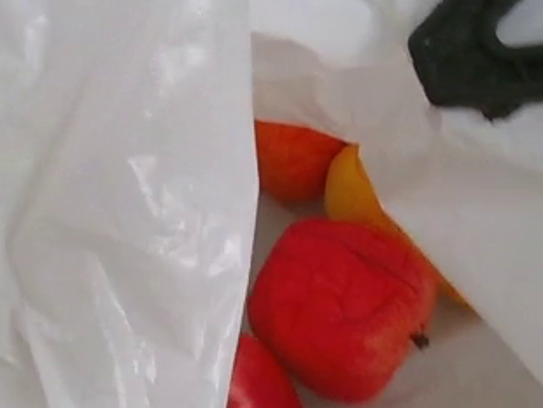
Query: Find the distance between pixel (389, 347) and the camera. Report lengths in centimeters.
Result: 21.3 centimeters
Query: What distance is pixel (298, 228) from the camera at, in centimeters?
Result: 23.7 centimeters
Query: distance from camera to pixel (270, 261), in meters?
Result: 0.234 meters
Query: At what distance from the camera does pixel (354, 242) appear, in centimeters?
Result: 22.9 centimeters
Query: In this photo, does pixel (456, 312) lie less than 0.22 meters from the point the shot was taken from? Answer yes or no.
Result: No
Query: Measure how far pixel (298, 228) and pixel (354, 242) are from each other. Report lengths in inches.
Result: 0.8 inches
